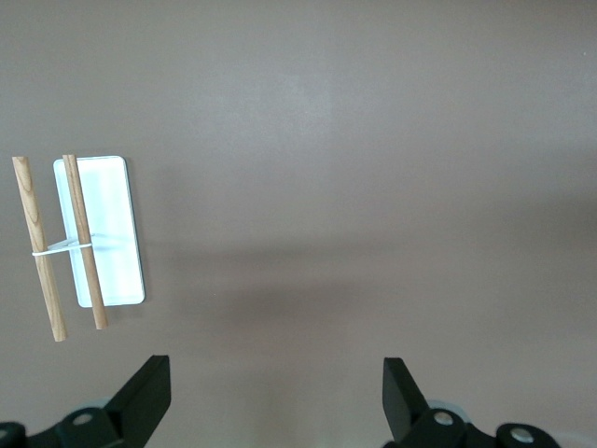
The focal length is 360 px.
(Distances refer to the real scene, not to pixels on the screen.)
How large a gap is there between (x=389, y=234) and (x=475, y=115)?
0.231 meters

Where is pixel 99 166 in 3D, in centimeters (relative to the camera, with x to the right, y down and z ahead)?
(-30.7, -9.3, 54.6)

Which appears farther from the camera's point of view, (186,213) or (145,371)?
(186,213)

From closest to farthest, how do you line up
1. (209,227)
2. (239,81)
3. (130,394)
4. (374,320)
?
(130,394), (239,81), (209,227), (374,320)

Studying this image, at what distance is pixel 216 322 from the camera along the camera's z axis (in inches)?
23.95

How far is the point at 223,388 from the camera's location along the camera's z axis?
0.631 m

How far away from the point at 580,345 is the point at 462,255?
291mm

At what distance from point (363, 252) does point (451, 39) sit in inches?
13.95

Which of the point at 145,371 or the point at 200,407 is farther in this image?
the point at 200,407

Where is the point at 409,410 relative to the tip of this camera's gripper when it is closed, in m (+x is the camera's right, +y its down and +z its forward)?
(0.044, -0.004, -0.050)

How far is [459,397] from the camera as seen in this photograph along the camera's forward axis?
657mm

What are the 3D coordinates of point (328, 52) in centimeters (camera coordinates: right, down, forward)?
(4.1, -26.3, 54.1)

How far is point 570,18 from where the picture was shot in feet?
1.798

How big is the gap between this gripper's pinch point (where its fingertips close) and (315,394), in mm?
533

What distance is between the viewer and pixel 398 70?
0.550 metres

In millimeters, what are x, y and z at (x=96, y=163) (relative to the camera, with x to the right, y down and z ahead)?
(-311, -97, 545)

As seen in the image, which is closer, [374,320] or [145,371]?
[145,371]

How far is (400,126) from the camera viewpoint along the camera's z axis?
0.565 metres

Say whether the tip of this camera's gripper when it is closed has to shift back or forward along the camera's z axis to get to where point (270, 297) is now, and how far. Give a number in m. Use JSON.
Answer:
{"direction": "forward", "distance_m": 0.441}

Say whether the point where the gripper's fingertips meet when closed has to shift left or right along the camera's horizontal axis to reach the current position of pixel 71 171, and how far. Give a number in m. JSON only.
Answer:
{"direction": "left", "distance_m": 0.281}

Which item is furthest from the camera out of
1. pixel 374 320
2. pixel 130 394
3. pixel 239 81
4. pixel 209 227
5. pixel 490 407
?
pixel 490 407

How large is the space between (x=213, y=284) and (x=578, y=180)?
2.066 feet

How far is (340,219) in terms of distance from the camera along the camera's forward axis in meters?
0.587

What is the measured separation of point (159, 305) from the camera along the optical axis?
1.962 ft

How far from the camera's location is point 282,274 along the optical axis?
1.966ft

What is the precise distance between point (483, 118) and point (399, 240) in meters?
0.234

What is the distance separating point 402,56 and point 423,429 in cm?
56.1
